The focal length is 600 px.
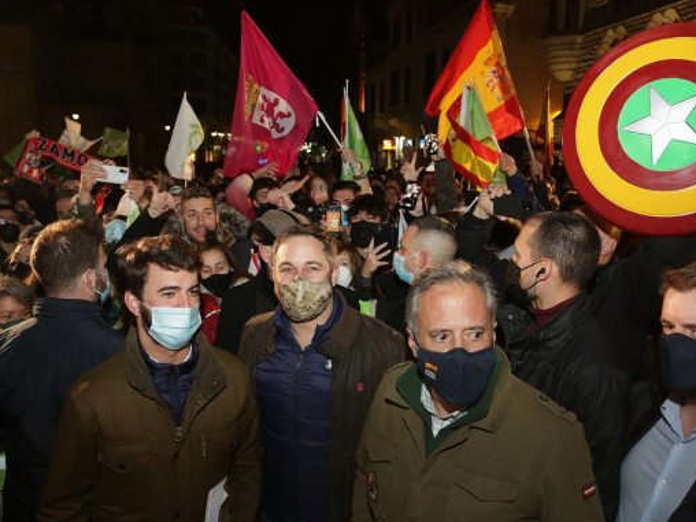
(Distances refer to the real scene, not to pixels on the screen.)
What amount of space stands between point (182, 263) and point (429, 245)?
1.71 meters

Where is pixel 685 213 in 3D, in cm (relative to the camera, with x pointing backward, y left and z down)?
(-259, -147, -21)

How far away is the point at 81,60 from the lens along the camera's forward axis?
163 feet

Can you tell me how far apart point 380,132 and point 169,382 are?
164ft

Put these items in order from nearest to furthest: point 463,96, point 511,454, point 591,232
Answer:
point 511,454, point 591,232, point 463,96

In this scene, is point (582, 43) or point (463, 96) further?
point (582, 43)

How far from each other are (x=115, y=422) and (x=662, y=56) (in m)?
2.97

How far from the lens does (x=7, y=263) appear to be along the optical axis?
5682 mm

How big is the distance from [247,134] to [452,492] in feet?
20.2

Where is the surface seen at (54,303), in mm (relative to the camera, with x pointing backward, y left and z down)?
(-2994, 1462, 211)

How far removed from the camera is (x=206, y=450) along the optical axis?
108 inches

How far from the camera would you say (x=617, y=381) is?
2.64 meters

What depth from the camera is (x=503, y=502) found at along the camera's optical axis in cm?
212

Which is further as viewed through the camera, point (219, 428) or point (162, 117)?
point (162, 117)

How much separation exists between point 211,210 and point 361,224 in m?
1.51

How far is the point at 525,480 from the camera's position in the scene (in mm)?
2110

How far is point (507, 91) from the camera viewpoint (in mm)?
6967

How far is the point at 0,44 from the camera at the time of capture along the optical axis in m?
42.8

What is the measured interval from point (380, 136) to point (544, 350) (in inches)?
1986

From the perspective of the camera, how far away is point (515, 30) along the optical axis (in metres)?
28.0

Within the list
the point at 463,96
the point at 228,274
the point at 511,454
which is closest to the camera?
the point at 511,454

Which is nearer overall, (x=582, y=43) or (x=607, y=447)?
(x=607, y=447)

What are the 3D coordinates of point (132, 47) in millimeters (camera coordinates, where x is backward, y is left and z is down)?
(-51550, 18508, -18343)
